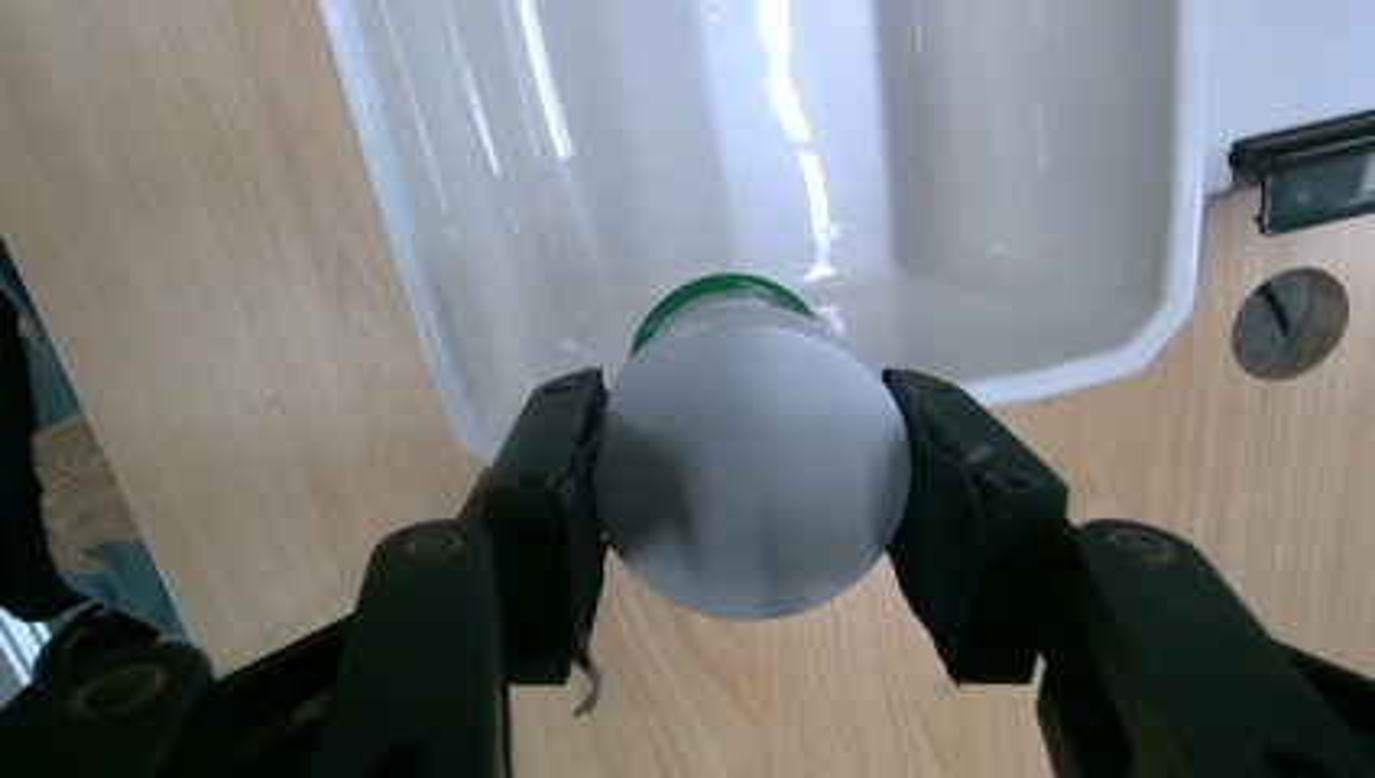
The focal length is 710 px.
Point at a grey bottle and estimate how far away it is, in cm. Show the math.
Position in the image: (747, 478)
Edge pixels: (633, 572), (847, 350)
Size in pixels = sqrt((847 - 633)**2 + (572 - 350)**2) = 308 px
Actual size ~ 3.9 cm
Distance from the camera = focal length * actual size / size in pixels = 710 * 3.9 / 308 = 9.0 cm
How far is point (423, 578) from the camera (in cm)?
6.4
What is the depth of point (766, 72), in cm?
26.3
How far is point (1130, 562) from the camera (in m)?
0.066
